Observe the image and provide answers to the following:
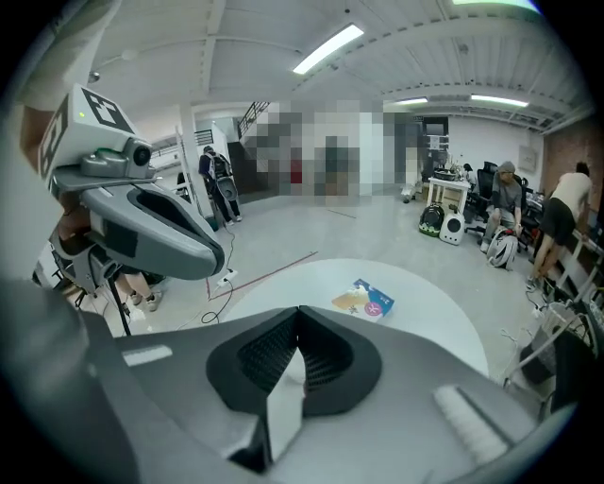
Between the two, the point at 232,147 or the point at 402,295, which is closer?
the point at 402,295

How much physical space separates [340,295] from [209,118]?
1048.5 centimetres

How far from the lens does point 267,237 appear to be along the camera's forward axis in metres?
2.034

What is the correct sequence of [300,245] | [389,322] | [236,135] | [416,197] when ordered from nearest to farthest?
1. [389,322]
2. [300,245]
3. [416,197]
4. [236,135]

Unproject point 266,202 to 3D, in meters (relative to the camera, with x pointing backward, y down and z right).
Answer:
(-3.360, -0.848, -0.825)

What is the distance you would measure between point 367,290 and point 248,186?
5.497 meters

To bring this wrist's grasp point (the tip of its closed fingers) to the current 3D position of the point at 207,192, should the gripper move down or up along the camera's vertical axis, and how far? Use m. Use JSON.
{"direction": "up", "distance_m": 0.958}

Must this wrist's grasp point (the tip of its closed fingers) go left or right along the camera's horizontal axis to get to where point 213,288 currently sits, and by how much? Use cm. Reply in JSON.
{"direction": "left", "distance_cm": 81.1}

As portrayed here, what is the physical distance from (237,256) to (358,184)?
3.374 m

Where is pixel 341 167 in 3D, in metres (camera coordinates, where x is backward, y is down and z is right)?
(-3.651, -1.942, 1.132)

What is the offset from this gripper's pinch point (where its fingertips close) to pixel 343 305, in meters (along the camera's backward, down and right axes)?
(-0.138, 0.074, 0.088)

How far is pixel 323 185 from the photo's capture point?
13.849 feet

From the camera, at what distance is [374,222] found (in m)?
2.151

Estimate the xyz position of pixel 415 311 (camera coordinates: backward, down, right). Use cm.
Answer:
(-21.2, 14.3, 22.3)

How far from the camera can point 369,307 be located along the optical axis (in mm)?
230

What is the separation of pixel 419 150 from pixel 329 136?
10.418 feet

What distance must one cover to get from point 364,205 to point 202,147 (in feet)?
26.049

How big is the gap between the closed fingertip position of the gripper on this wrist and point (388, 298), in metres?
0.226

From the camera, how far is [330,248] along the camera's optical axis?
1635mm

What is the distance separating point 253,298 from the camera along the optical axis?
0.304m

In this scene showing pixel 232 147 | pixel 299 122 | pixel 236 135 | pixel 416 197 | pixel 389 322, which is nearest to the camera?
pixel 389 322

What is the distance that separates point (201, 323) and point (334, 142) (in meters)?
4.611

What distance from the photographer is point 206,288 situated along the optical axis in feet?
3.899

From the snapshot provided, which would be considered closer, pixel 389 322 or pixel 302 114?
pixel 389 322

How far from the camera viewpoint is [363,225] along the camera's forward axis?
2099 millimetres

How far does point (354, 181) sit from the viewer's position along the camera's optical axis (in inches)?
138.80

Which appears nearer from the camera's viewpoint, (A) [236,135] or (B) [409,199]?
(B) [409,199]
